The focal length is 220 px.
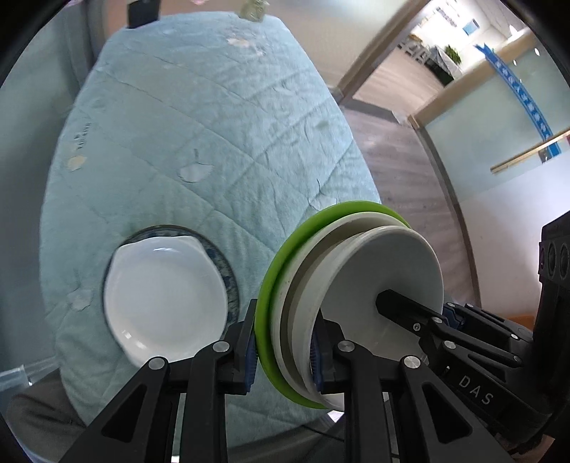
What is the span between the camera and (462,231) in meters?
1.39

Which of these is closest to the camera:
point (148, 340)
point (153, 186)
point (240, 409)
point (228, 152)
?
point (148, 340)

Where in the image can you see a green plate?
(265, 285)

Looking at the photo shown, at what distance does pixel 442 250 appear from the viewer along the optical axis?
1.22 m

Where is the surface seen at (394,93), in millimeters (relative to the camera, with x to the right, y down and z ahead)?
(1085, -1536, 1581)

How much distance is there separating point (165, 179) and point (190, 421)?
0.966ft

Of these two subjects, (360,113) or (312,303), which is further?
(360,113)

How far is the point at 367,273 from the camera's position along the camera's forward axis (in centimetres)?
13.0

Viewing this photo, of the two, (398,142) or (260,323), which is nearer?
(260,323)

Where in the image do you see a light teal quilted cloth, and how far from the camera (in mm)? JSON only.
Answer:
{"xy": [214, 124], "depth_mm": 303}

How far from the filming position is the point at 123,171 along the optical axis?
239 mm

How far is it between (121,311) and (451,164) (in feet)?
6.98

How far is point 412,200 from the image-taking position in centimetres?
119.7

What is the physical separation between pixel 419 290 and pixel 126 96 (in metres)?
0.51

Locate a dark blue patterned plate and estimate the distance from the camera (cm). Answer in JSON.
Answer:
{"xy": [227, 274], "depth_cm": 25.4}

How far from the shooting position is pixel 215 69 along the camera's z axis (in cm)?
33.0

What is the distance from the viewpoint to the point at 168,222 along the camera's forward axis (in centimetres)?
25.0

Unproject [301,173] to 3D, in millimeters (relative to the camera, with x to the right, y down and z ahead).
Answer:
(26, -117, 333)

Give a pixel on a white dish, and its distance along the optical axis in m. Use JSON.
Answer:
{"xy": [164, 295], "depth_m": 0.222}

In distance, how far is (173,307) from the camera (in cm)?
22.3

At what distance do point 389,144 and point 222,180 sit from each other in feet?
4.59
